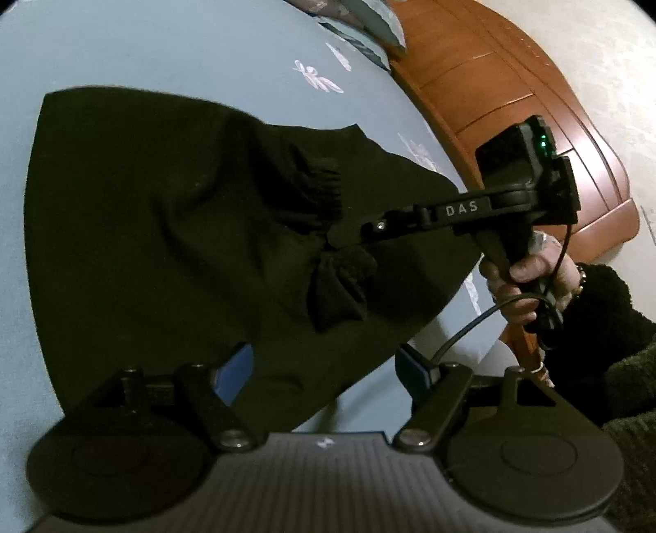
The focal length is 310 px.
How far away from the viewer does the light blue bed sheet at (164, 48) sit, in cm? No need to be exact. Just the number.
21

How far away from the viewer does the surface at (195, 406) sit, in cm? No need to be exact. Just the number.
7

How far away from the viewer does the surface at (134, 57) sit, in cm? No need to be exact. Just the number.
18

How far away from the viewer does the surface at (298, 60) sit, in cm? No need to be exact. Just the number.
43

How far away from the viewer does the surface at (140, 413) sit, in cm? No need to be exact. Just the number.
6

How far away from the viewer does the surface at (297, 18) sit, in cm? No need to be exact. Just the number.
61

